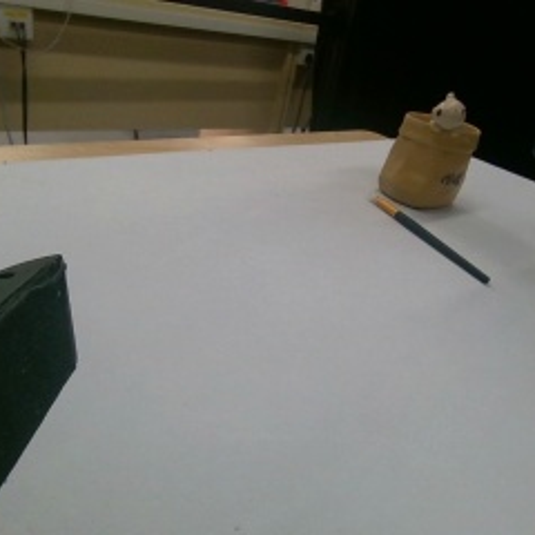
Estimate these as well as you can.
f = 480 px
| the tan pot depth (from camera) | 17 in |
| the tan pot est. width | 3 in |
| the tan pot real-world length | 4 in |
